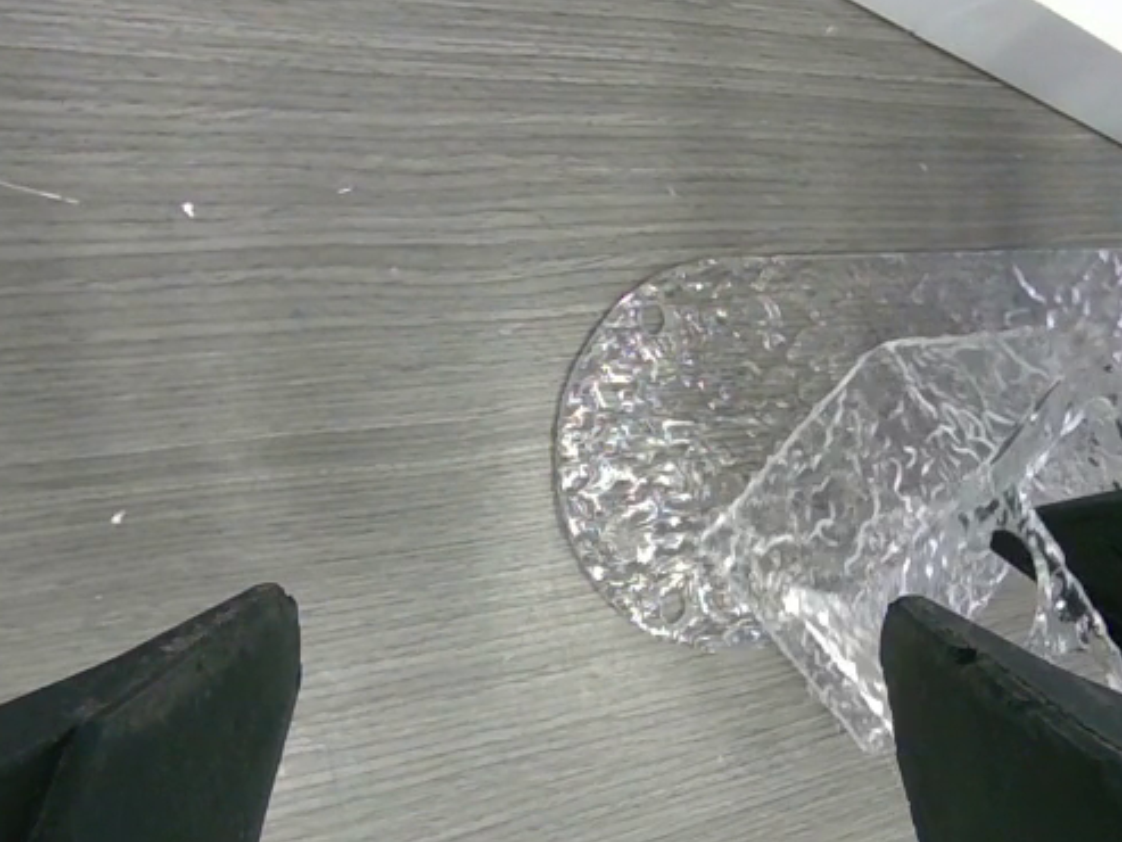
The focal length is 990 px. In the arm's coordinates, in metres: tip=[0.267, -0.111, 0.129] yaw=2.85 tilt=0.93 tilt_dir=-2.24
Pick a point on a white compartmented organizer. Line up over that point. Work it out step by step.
White compartmented organizer: pixel (1095, 32)
Spot straight below the gripper: (391, 543)
Gap right in the image ≈ 0.200 m
Gap up in the image ≈ 0.150 m
Image right, in the arm's axes = (cos(yaw), sin(yaw)) = (cos(2.85), sin(2.85)) = (-0.958, 0.287)
Image up, in the arm's axes = (-sin(yaw), cos(yaw)) = (-0.287, -0.958)
Move = gap right * image right + gap up * image up = 0.200 * (-0.958, 0.287) + 0.150 * (-0.287, -0.958) = (-0.235, -0.086) m
Goal = tip + move = (0.267, -0.111) + (-0.235, -0.086) = (0.032, -0.197) m
Length of the move = sqrt((-0.235)^2 + (-0.086)^2) = 0.250 m
Lined up before moving (within 0.02 m)? 0.250 >= 0.02, so no
